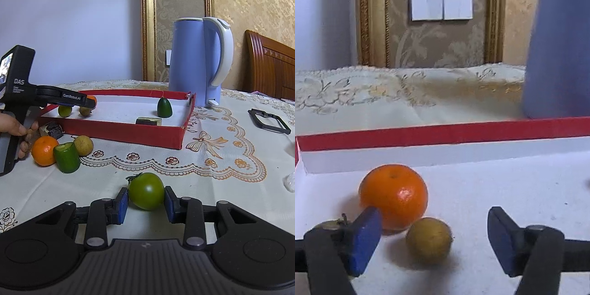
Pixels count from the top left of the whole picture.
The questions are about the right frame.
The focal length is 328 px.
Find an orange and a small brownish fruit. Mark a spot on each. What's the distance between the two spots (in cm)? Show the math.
Orange: pixel (394, 197), depth ≈ 19.0 cm
Small brownish fruit: pixel (429, 241), depth ≈ 16.8 cm
Difference across the image ≈ 2.9 cm
Depth difference = 19.0 - 16.8 = 2.2 cm
Total distance = sqrt(difference across the image^2 + depth difference^2) = sqrt(2.9^2 + 2.2^2) = 3.6 cm
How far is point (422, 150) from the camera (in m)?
0.269
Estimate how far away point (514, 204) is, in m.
0.231
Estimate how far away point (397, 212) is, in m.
0.189
